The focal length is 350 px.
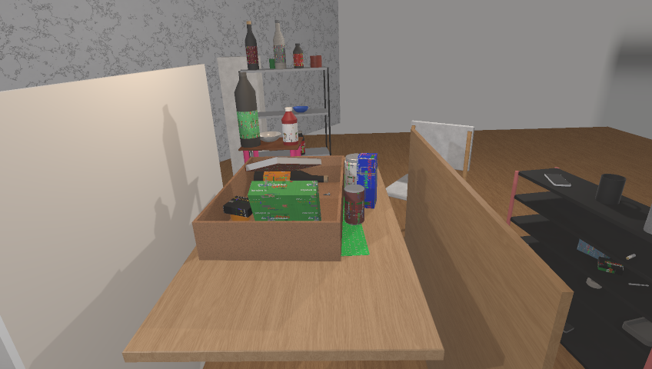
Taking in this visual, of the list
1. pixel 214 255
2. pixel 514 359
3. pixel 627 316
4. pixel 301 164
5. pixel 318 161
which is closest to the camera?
pixel 514 359

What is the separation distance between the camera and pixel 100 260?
0.932m

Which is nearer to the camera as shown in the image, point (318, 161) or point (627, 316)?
point (318, 161)

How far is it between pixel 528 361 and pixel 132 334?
1.069 m

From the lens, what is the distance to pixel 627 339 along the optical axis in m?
1.328

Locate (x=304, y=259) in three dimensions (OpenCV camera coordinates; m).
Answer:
(-0.060, 0.207, 0.966)

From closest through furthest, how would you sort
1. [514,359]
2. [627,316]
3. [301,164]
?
[514,359] → [301,164] → [627,316]

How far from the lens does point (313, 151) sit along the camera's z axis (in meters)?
2.639

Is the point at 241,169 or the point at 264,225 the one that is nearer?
the point at 264,225

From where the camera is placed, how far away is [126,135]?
1061 millimetres

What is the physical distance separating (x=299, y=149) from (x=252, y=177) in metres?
0.292

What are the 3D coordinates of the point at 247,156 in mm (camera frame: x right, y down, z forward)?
(-344, -123, 1530)

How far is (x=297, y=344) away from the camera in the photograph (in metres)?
0.699

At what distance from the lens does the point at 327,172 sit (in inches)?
58.90

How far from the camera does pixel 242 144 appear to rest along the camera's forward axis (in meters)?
1.532

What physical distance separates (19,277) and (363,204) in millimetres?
860

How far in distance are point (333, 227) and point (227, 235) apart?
289mm

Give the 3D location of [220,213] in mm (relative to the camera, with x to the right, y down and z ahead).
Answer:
(-340, 93, 1127)

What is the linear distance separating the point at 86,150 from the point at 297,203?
55.8 centimetres

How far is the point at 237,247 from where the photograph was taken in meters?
0.965

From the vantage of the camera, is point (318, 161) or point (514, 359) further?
point (318, 161)

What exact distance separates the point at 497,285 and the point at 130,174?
1.080m

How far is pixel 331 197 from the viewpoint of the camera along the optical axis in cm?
136.4
